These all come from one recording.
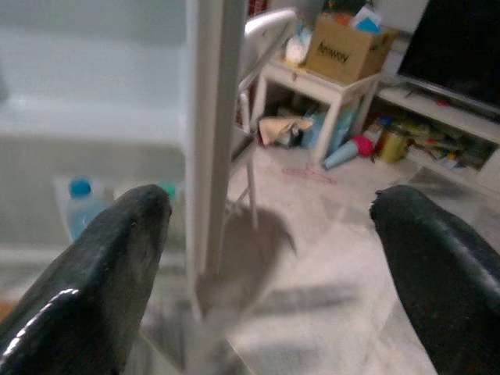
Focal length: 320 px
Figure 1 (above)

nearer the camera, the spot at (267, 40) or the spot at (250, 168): The spot at (267, 40)
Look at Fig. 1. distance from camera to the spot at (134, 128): 41 cm
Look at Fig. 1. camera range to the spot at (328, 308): 98 cm
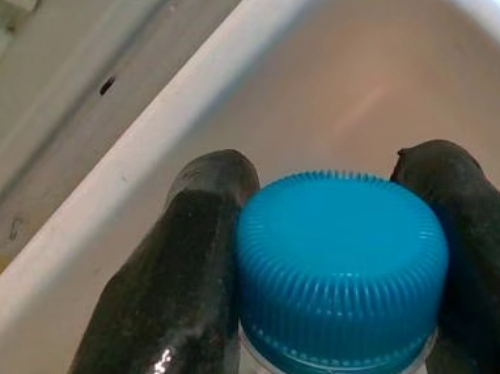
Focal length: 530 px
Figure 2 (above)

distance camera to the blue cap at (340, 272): 7 cm
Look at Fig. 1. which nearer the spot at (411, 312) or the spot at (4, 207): The spot at (411, 312)
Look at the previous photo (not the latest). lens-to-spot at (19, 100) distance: 42 cm
